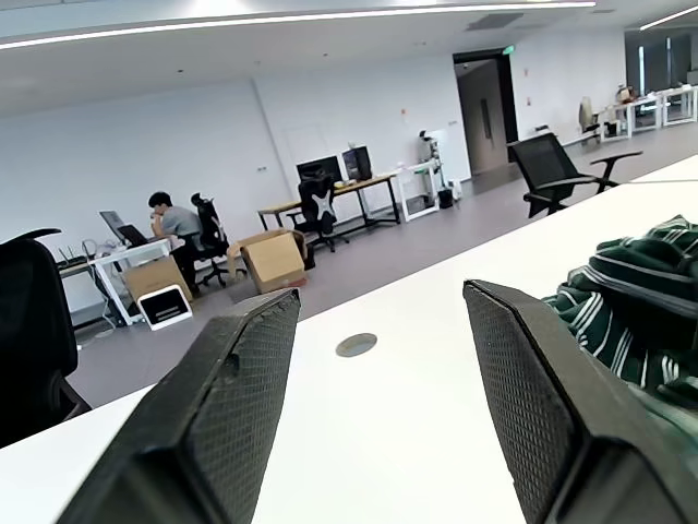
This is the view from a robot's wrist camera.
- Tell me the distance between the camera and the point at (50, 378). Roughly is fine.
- 80cm.
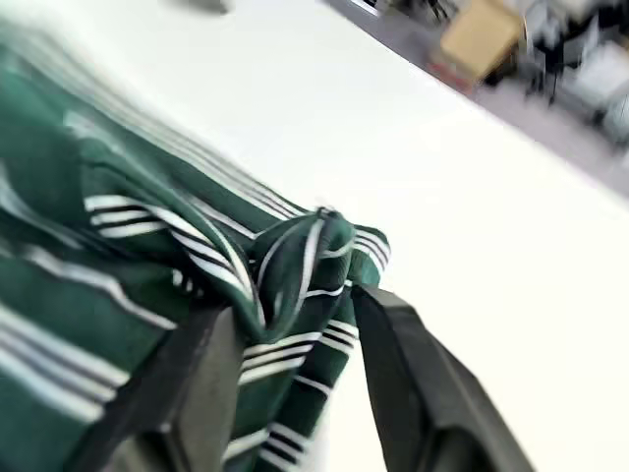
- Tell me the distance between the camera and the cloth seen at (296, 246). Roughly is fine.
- 9cm.
